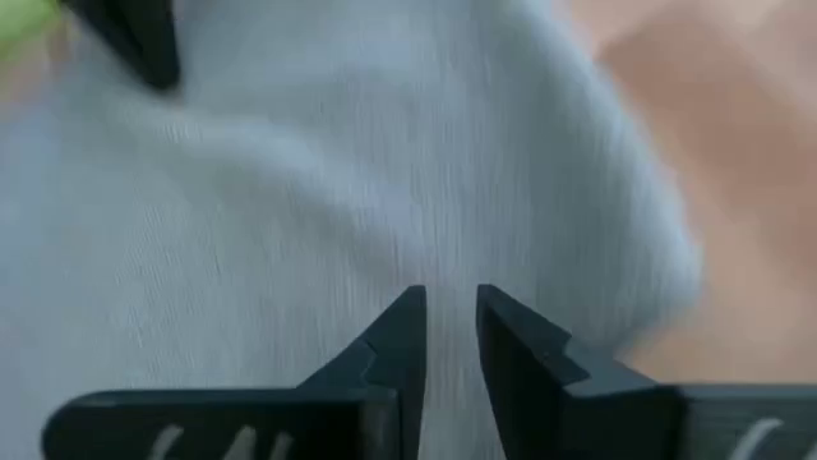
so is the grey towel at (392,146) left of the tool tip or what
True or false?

true

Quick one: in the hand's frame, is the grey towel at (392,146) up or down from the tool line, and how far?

up: 3.1 cm

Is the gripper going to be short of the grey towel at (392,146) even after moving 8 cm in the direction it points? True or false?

false

